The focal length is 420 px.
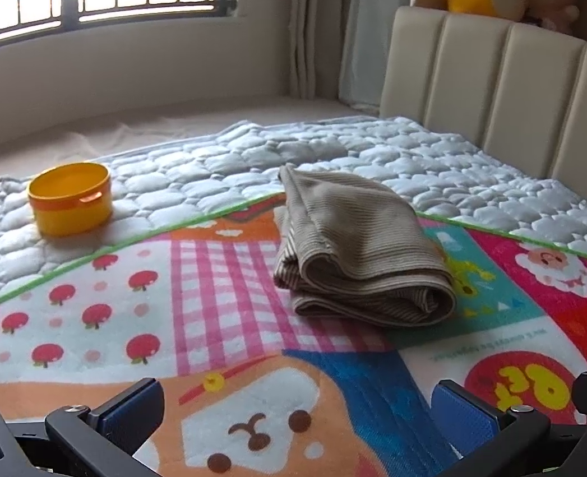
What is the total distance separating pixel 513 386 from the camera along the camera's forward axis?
1.011 ft

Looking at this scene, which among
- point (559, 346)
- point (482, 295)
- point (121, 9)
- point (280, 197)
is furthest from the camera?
point (121, 9)

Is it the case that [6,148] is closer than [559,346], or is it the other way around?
[559,346]

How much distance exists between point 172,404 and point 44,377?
0.381 ft

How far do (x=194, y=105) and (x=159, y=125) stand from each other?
0.293 meters

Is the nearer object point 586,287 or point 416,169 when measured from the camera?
point 586,287

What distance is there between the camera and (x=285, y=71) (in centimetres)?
180.4

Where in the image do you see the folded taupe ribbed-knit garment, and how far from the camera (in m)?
(364, 259), 0.385 m

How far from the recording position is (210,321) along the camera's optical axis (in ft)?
1.142

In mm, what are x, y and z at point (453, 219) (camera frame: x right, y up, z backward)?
(226, 30, -568)

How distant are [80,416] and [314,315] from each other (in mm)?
291

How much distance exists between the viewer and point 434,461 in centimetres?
24.6

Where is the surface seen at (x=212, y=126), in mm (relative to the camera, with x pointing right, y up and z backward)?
(-269, 377, -1361)

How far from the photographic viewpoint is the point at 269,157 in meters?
0.742

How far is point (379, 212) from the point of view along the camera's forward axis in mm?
427

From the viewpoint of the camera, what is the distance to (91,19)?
4.338 ft

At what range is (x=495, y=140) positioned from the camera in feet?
2.876

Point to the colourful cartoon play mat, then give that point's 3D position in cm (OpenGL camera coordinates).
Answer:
[239, 338], at (-4.4, -8.0, -33.1)

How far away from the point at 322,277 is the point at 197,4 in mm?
1616
